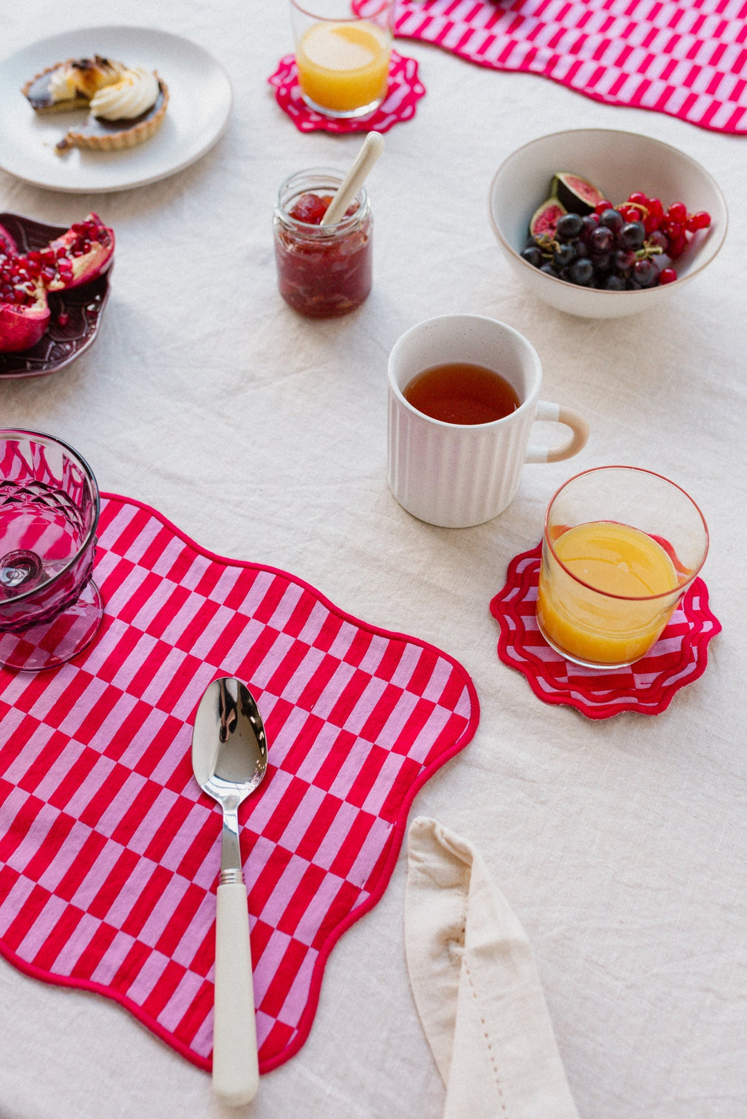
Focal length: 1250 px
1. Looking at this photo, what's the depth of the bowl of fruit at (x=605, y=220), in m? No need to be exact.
It's about 0.73 m away.
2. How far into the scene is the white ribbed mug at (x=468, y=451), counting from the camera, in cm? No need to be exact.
Looks like 65 cm.
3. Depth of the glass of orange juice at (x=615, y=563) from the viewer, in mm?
About 640 mm.
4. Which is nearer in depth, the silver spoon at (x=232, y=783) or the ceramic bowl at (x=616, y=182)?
Should be the silver spoon.
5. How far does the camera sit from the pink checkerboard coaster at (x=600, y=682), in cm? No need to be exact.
Roughly 65 cm.
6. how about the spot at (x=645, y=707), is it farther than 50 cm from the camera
yes
